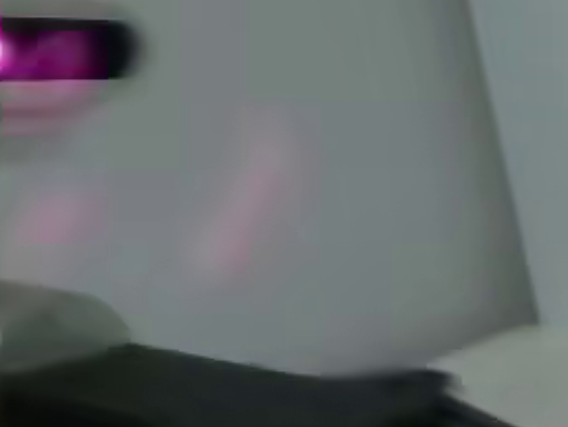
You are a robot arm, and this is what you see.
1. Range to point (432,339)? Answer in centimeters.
Its depth is about 89.3 centimeters.
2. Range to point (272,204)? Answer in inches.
Roughly 33.2 inches from the viewpoint.
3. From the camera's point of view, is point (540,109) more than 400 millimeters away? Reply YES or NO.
YES
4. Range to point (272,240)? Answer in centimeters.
I'd estimate 84.5 centimeters.
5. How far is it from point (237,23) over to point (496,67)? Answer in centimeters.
About 16.9 centimeters, straight-line.
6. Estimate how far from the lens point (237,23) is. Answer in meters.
Its depth is about 0.818 meters.
